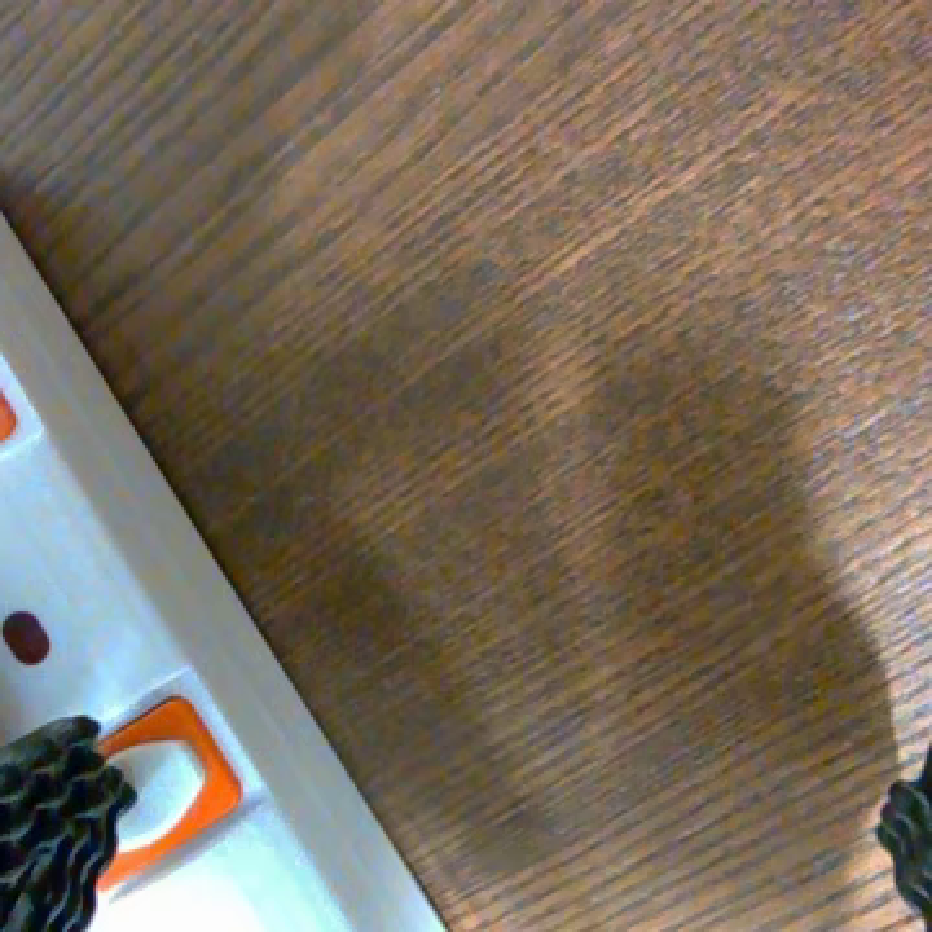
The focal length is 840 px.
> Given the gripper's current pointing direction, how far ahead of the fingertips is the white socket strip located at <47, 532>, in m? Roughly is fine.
Approx. 0.02 metres.
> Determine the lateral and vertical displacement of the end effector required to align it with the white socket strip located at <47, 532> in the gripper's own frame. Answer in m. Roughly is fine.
The sideways and vertical offset from the gripper's axis to the white socket strip located at <47, 532> is 0.06 metres to the left and 0.02 metres up.
